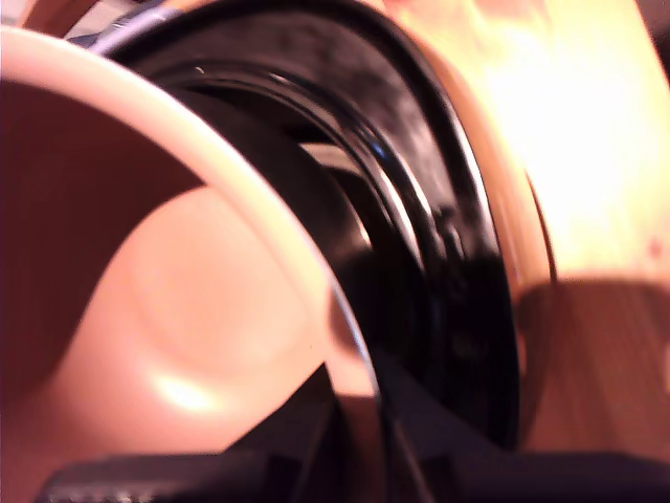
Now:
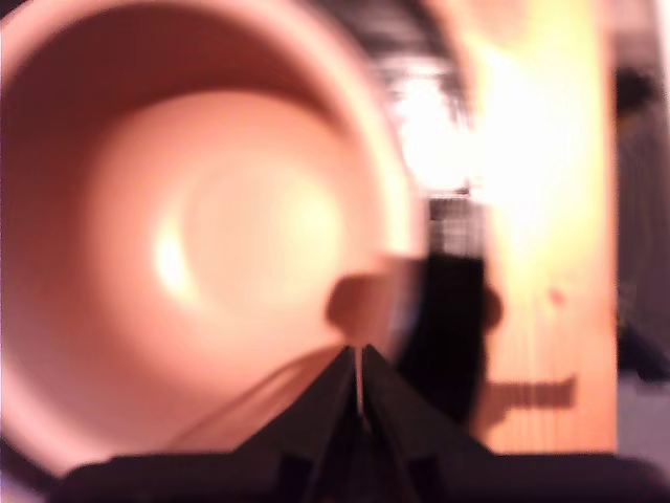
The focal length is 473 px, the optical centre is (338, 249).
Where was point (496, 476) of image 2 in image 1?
on the gripper
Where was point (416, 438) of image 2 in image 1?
on the gripper
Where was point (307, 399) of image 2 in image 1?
on the gripper
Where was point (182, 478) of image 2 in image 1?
on the gripper
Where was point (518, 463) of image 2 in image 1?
on the gripper
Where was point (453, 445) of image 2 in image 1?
on the gripper
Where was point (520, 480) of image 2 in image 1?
on the gripper
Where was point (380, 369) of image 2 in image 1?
on the gripper
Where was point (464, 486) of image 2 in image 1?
on the gripper
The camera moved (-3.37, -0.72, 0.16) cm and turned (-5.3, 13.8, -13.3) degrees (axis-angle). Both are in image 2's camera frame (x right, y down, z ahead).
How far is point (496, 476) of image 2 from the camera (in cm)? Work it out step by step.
In image 1: it moves with the camera, so can't triangulate
Depth ≈ 5.4 cm
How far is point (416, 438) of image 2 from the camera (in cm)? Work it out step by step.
In image 1: it moves with the camera, so can't triangulate
Depth ≈ 8.3 cm
